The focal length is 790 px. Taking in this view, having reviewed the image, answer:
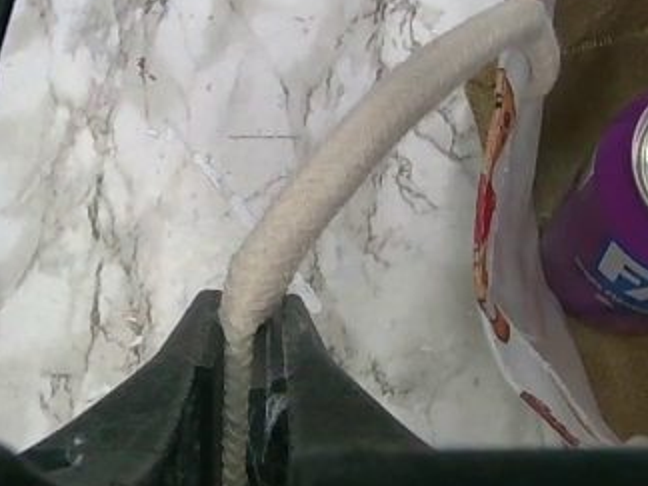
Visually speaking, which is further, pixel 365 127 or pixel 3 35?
pixel 3 35

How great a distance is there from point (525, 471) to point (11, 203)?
355 millimetres

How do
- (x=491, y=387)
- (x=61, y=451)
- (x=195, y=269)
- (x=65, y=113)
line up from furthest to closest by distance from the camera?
(x=65, y=113) > (x=195, y=269) > (x=491, y=387) > (x=61, y=451)

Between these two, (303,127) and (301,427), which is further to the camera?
(303,127)

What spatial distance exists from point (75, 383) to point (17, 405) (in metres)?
0.027

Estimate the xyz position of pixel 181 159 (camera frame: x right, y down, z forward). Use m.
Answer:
(-0.065, -0.038, 0.352)

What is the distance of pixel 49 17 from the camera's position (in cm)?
37.7

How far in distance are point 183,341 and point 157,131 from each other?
0.257 metres

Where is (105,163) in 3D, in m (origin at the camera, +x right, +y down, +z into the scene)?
(-0.100, -0.037, 0.355)

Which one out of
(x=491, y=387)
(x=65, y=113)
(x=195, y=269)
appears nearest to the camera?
(x=491, y=387)

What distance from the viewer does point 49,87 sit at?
36.7 cm

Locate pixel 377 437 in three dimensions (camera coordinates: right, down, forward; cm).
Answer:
(0.5, 2.0, 8.2)

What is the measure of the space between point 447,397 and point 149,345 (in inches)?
4.92

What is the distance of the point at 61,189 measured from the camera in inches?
13.92

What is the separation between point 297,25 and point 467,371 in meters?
0.173

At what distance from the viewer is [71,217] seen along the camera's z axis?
0.350m

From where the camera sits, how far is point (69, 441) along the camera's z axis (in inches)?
3.18

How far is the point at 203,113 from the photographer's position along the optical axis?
35.7 cm

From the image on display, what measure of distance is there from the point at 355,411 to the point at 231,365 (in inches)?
1.20

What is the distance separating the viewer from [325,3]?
365 mm

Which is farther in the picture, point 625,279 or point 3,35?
point 3,35

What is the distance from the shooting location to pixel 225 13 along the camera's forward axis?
1.210ft

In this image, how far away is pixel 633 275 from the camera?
238mm
